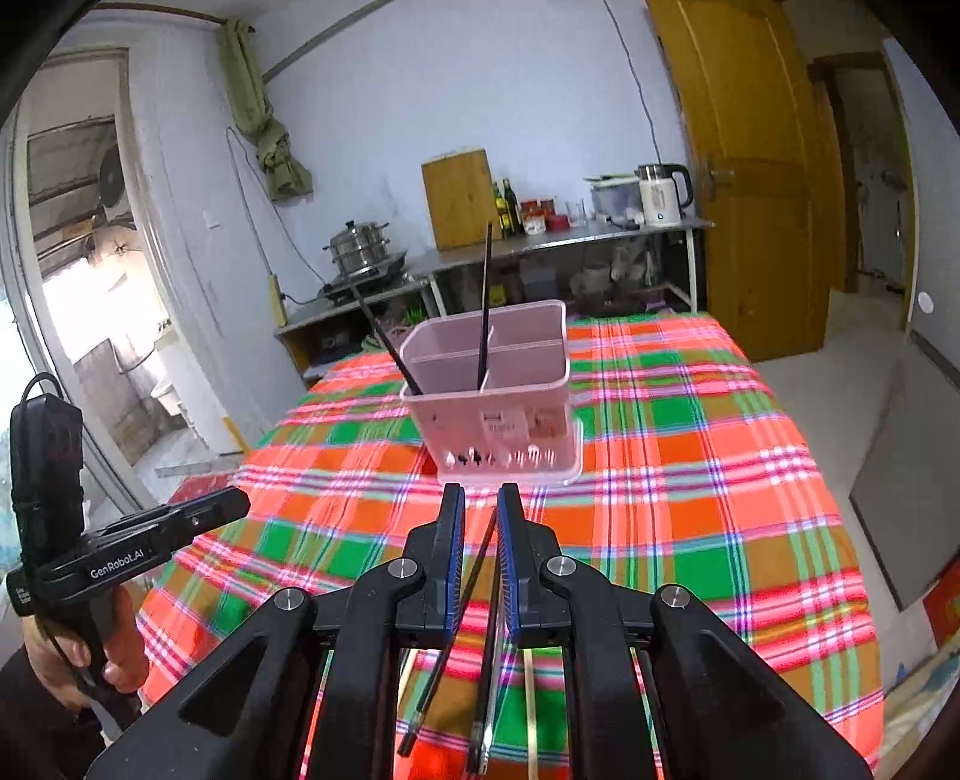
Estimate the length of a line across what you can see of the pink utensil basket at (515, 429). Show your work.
True size ≈ 13.9 cm
Edges: (410, 413), (569, 390)
Apparent size = sqrt((569 - 410)^2 + (413 - 390)^2) = 161 px
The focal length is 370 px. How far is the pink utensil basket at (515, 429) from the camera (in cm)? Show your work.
Depth = focal length * true size / apparent size = 370 * 13.9 / 161 = 31.9 cm
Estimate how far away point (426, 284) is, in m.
1.33
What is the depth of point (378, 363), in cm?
70.9
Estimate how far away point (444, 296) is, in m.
1.43
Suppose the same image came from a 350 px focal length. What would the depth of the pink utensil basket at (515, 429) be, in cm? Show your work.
Depth = focal length * true size / apparent size = 350 * 13.9 / 161 = 30.2 cm
